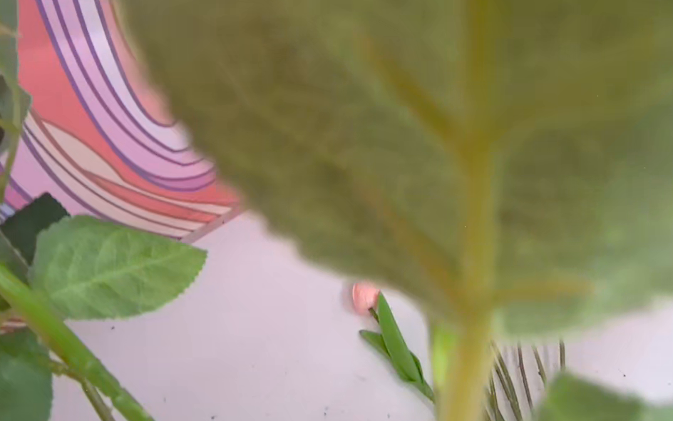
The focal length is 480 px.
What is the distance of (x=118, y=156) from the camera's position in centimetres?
63.3

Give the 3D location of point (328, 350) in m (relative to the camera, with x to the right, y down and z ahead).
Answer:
(-0.003, 0.143, 0.544)

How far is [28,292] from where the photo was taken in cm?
14.9

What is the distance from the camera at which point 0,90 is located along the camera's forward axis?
0.202 m

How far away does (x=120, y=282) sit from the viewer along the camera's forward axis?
16.4 cm

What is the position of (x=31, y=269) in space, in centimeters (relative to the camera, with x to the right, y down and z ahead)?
(-8.1, 1.5, 15.6)

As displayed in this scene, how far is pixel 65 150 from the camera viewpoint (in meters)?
0.598

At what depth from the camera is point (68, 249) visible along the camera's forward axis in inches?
6.31

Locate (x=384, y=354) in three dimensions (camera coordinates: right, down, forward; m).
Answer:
(0.057, 0.147, 0.525)

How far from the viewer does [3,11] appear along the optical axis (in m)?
0.200

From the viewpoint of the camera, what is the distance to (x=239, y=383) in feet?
1.750

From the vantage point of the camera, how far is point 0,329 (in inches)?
6.52
